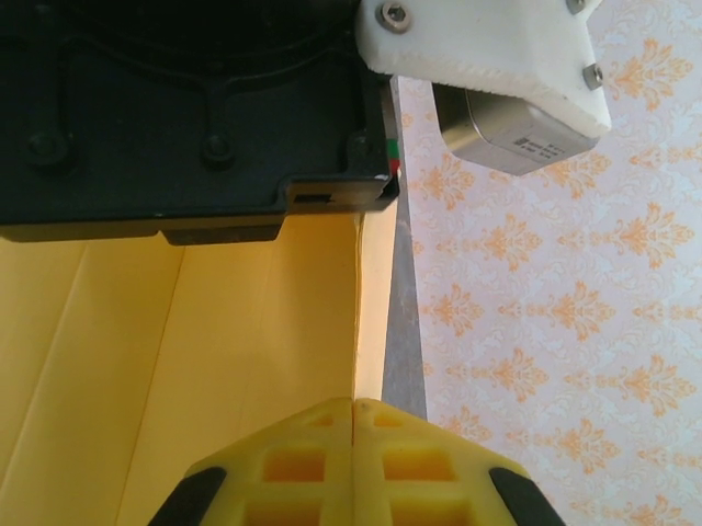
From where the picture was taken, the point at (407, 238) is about 45.0cm away.
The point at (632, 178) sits 38.8cm from the camera.
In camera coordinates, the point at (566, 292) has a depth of 42.6cm.
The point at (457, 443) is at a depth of 7.1cm.
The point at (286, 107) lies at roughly 7.2cm from the camera.
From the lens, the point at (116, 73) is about 6.2cm away.
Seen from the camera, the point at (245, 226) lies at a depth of 7.2cm.
